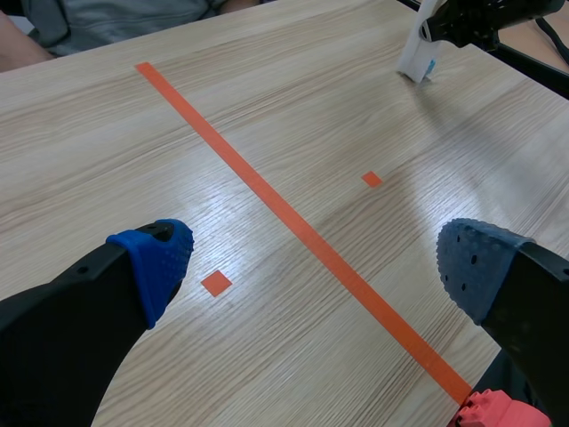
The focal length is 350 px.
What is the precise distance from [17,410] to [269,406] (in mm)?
229

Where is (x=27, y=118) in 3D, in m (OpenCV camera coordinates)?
(-0.292, -0.115, 0.388)

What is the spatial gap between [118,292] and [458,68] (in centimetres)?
63.6

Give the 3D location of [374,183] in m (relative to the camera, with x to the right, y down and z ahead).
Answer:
(0.100, -0.043, 0.403)

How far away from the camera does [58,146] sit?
0.37 m

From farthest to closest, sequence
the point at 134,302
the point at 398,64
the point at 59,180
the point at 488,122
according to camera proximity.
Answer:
the point at 398,64
the point at 488,122
the point at 59,180
the point at 134,302

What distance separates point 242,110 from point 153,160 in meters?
0.13

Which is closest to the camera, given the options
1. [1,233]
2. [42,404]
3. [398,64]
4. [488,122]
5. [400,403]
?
[42,404]

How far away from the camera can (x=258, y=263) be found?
0.33m

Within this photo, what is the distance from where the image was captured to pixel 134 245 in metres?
0.09

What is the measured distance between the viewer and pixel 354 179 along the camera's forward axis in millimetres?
403

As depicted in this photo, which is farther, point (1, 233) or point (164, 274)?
point (1, 233)

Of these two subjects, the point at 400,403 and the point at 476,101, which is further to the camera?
the point at 476,101

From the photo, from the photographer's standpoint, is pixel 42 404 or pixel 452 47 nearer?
pixel 42 404

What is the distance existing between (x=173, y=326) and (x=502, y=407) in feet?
0.86

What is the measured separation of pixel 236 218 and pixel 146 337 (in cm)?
13.6

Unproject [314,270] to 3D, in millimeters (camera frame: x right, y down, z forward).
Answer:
(25, 47, 331)

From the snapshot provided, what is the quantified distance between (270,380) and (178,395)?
0.229 feet

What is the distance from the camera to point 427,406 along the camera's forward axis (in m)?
0.28

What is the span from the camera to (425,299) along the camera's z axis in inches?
12.96

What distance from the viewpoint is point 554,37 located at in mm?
675

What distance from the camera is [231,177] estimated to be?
380 millimetres

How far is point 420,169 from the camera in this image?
42.6 centimetres
